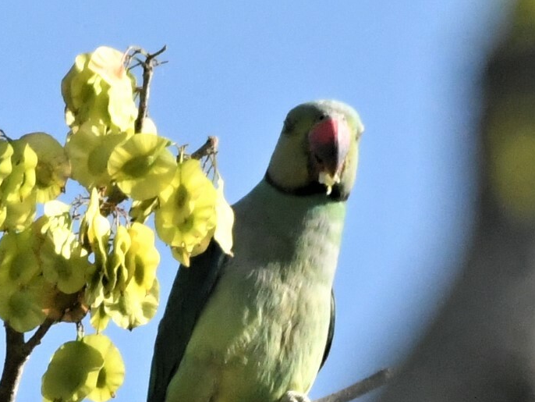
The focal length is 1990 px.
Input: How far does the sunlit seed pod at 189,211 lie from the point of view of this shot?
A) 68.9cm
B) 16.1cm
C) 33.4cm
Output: A
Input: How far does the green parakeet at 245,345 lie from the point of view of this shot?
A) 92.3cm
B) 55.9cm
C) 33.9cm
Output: A
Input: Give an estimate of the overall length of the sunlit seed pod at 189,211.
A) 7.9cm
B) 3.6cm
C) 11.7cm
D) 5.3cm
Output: B
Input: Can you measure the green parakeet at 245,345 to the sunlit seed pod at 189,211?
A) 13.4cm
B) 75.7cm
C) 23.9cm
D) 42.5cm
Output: C
